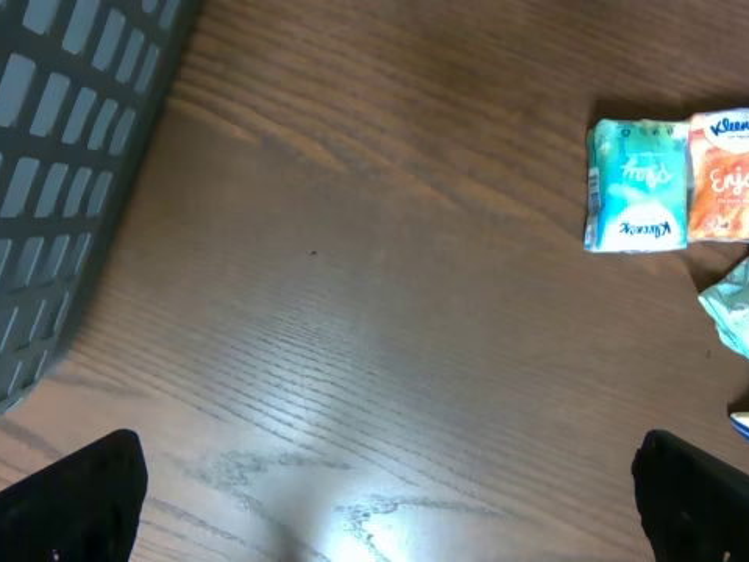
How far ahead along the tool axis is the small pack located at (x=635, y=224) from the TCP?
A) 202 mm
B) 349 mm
A
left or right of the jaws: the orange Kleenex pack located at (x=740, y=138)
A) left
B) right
B
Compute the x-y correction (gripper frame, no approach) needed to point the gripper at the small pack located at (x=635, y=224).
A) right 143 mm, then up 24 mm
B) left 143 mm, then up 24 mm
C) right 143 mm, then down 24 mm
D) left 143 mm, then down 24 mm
C
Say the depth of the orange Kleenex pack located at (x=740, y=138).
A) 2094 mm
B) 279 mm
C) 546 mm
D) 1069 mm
B
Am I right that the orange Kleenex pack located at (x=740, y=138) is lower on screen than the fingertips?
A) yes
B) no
B
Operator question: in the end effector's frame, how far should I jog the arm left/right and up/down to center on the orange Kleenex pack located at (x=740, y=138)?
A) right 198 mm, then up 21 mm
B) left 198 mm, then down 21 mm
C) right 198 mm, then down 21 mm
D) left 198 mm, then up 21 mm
A
